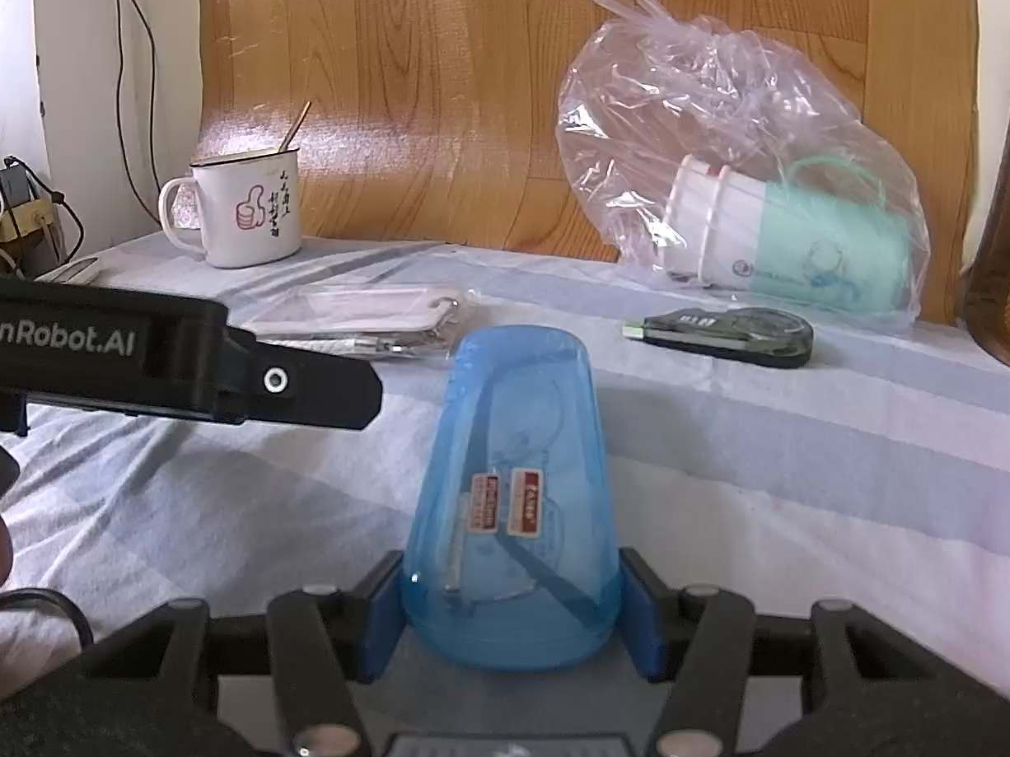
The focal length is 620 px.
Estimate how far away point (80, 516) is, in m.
0.179
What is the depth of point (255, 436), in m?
0.223
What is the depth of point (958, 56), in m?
0.285
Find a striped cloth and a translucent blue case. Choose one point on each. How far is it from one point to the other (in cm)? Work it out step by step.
Striped cloth: at (809, 469), depth ≈ 19.8 cm
Translucent blue case: at (512, 501), depth ≈ 12.8 cm
Offset in the image plane ≈ 10.6 cm
Depth offset = 19.8 − 12.8 = 7.0 cm
Straight-line distance = √(offset in the image plane² + depth offset²) = √(10.6² + 7.0²) = 12.7 cm
